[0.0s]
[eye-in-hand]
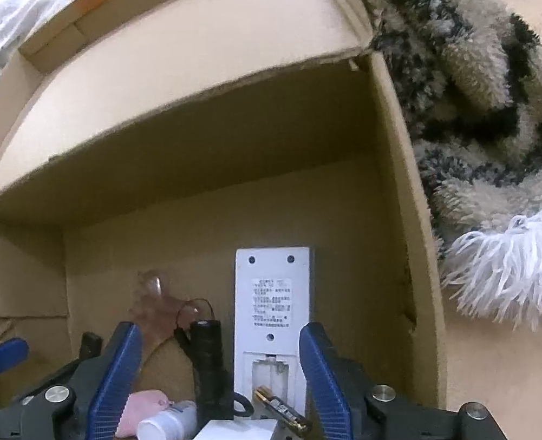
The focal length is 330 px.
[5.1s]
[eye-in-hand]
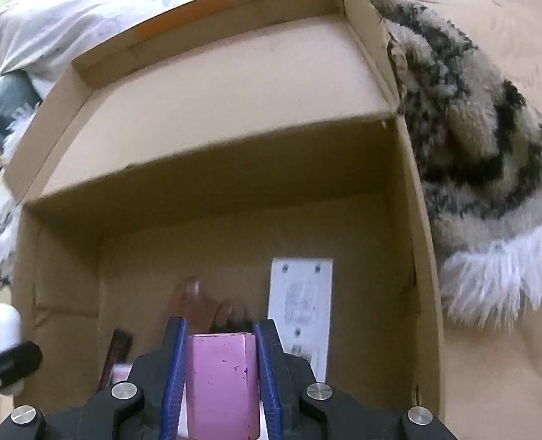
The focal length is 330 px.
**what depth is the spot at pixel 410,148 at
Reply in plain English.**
The depth is 15.2 cm.

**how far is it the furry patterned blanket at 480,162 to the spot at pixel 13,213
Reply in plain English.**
That's roughly 51.0 cm.

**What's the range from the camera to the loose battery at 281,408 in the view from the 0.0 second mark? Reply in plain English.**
Looks like 16.4 cm.

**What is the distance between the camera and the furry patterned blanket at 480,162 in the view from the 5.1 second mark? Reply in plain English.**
Roughly 22.8 cm from the viewpoint.

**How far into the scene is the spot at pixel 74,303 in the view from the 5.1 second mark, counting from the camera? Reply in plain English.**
25.9 cm from the camera.

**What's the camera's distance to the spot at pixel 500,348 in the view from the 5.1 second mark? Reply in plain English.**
The camera is 19.5 cm from the spot at pixel 500,348 in the view from the 5.1 second mark.

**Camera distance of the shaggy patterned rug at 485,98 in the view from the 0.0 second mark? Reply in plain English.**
Around 16.5 cm.

